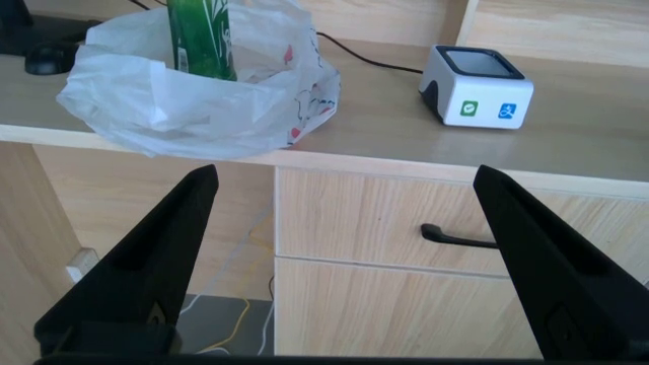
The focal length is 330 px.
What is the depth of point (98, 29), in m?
0.297
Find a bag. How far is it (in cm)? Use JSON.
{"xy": [163, 111], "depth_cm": 20.6}
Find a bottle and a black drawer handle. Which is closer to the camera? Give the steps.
Bottle: at (199, 20), depth ~ 32.5 cm
Black drawer handle: at (433, 234), depth ~ 36.4 cm
Compare the depths: 32.5 < 36.4
Closer: bottle
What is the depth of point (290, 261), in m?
0.425
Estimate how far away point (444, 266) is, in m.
0.409
